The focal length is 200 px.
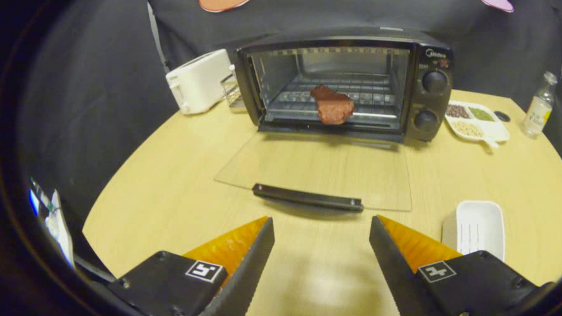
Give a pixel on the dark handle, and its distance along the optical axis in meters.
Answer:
[306,197], 0.228 meters

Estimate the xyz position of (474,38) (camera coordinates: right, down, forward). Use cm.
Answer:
(60.7, -44.9, 30.1)

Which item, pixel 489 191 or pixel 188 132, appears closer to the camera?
pixel 489 191

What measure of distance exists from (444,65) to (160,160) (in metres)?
0.599

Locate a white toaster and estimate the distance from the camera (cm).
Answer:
[198,80], 51.1 cm

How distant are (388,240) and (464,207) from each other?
154 millimetres

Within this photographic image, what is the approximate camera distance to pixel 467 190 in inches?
7.79

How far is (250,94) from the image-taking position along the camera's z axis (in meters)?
0.356

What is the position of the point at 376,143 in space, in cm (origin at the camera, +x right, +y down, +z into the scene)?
(16.8, -2.8, 32.9)

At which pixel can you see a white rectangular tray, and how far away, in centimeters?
(475,228), 14.4 centimeters

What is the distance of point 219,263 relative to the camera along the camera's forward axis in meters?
0.092

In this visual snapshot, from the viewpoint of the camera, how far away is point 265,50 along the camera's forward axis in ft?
0.925

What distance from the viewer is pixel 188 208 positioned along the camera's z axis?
0.299 meters

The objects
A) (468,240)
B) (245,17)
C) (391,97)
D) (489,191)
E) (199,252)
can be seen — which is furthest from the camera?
(245,17)

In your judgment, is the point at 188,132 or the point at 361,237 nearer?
the point at 361,237

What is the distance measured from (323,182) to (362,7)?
60.9 cm

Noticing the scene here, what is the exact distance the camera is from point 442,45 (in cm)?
16.2

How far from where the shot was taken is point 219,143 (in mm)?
436

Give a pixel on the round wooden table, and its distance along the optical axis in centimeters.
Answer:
(168, 195), 33.3 centimeters

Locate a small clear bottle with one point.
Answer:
(538, 104)

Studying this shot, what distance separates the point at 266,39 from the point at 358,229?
0.392 meters

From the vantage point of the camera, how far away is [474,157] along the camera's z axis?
23.5 centimetres

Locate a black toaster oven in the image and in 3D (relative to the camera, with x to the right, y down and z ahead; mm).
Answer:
(427, 94), at (206, -103, 220)
